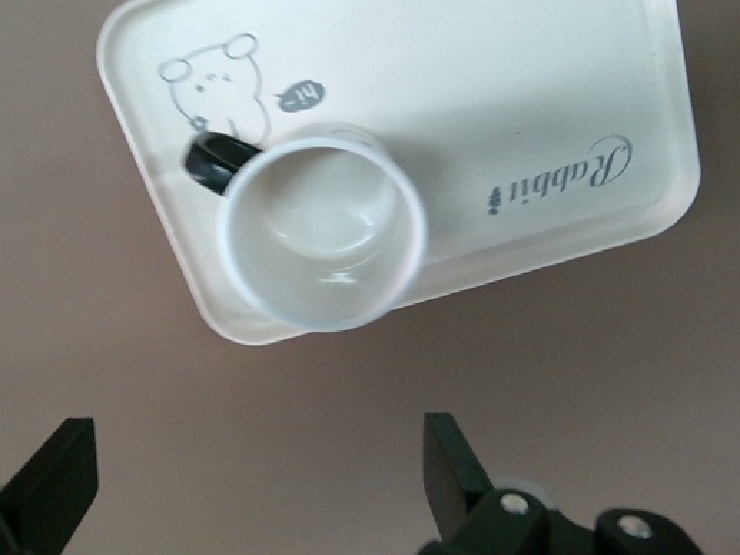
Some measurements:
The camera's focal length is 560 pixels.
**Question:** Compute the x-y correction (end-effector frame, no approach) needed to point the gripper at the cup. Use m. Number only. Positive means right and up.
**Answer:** (+0.023, +0.046)

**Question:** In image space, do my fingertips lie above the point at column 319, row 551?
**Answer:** yes

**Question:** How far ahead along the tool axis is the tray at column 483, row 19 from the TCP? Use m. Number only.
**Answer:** 0.154

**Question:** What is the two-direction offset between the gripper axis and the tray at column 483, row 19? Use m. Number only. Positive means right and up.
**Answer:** (+0.112, +0.159)

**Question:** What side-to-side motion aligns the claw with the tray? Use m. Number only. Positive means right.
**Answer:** +0.112

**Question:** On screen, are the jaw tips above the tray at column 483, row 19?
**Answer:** no

